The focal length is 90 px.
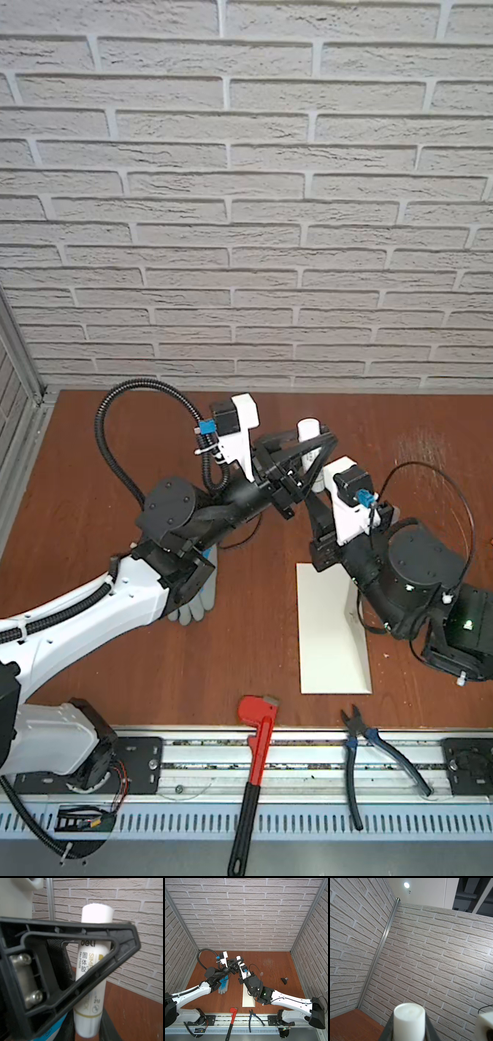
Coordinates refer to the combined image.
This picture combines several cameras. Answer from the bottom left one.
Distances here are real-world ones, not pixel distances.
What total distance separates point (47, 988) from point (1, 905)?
0.07 m

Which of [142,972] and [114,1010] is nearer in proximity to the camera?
[114,1010]

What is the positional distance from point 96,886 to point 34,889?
0.56 metres

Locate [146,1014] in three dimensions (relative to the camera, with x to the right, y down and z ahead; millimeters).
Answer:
(337, 263, 458)

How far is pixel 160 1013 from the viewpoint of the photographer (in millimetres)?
463

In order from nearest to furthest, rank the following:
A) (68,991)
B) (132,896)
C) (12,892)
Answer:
(68,991) → (12,892) → (132,896)

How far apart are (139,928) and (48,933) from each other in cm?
56.3

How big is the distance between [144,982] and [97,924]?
0.66 m

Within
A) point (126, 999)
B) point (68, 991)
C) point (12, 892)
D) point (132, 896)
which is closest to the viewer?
point (68, 991)

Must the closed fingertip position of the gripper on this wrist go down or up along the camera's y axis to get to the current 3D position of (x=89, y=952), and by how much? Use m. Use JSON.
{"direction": "up", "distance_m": 0.053}

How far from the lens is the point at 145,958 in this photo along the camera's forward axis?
514mm

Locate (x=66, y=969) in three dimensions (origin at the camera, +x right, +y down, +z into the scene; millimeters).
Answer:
(-15, 10, 96)

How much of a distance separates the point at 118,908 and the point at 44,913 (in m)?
0.53

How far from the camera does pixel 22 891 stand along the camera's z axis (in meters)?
0.09

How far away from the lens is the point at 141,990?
0.59 meters

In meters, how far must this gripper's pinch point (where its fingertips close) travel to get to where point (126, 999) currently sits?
0.54

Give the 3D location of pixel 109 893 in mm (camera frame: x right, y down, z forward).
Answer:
(155, -345, 494)

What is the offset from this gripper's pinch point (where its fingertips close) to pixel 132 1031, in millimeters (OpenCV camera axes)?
(219, 244, 297)

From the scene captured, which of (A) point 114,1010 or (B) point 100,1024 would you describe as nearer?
(B) point 100,1024

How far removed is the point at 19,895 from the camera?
3.44 inches

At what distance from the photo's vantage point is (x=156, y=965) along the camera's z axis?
496mm

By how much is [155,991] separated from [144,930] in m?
0.36

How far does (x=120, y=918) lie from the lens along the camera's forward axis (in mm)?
510

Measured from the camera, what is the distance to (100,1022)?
68 millimetres

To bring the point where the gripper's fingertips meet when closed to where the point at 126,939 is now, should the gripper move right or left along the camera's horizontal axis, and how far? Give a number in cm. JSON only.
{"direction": "right", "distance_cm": 2.2}

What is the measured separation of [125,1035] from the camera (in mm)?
378
